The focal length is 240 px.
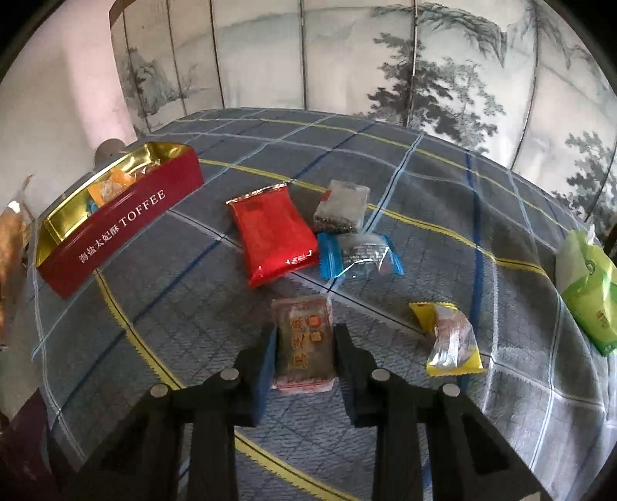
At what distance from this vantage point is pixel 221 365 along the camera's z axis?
125 mm

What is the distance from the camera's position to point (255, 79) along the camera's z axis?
2.950ft

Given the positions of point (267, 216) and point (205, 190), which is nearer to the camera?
point (267, 216)

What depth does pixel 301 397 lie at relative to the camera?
113mm

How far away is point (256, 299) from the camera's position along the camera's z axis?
0.15 meters

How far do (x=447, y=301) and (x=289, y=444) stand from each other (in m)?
0.14

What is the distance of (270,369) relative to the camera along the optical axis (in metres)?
0.09

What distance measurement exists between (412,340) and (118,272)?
9.81 inches

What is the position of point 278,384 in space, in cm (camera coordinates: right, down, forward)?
(-1.2, 5.4, 9.9)

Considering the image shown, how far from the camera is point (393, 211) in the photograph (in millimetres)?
215

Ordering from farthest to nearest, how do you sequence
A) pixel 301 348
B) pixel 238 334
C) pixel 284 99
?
pixel 284 99 > pixel 238 334 > pixel 301 348

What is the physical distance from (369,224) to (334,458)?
0.18 metres

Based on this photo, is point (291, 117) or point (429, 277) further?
point (291, 117)

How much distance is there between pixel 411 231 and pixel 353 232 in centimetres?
6.8

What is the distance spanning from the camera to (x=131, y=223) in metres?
0.20

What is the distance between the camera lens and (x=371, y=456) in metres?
0.09

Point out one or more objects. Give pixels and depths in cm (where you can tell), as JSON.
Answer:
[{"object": "green bag", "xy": [586, 289]}, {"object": "plaid tablecloth", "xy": [424, 193], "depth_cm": 23.5}, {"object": "red packet", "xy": [272, 235], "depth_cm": 17.7}, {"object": "grey packet", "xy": [341, 210], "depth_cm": 17.3}, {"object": "clear brown snack pack", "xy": [303, 343]}, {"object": "box", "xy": [116, 227], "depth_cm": 18.7}]

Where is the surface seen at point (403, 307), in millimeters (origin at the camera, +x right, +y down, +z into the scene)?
(66, 28, 147)
